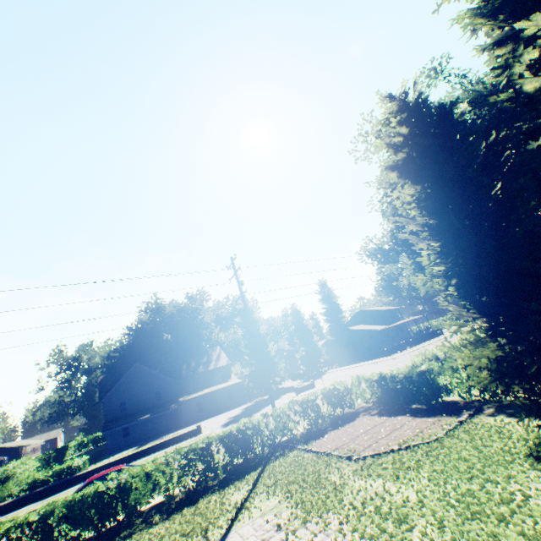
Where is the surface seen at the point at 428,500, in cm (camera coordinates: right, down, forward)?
(373, 545, 640)

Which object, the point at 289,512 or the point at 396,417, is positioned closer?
the point at 289,512

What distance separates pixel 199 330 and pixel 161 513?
170ft

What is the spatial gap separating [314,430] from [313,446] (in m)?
2.71

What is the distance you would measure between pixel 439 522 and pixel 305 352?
54218mm

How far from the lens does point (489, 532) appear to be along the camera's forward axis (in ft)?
16.2

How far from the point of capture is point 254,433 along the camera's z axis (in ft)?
47.8

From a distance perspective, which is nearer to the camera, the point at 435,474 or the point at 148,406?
the point at 435,474

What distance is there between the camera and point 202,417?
4075 cm

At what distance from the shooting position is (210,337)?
6053 centimetres

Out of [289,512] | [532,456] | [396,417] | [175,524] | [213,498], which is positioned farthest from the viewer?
[396,417]

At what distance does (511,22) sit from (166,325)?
2633 inches

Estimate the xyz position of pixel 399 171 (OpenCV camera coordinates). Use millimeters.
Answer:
(4907, -3781, 10297)

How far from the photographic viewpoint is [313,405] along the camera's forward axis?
1577 centimetres

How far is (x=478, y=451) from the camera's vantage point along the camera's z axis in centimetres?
770

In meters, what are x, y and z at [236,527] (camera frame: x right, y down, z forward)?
(-1.01, 7.59, 8.00)

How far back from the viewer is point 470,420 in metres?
9.88

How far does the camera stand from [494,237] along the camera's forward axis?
8.08 meters

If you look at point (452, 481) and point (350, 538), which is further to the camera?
point (452, 481)

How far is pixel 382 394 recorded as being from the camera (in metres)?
15.3

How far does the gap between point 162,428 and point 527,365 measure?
4786cm

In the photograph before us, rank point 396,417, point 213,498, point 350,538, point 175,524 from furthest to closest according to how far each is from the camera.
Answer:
point 396,417, point 213,498, point 175,524, point 350,538

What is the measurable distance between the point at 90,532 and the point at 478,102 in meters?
38.8
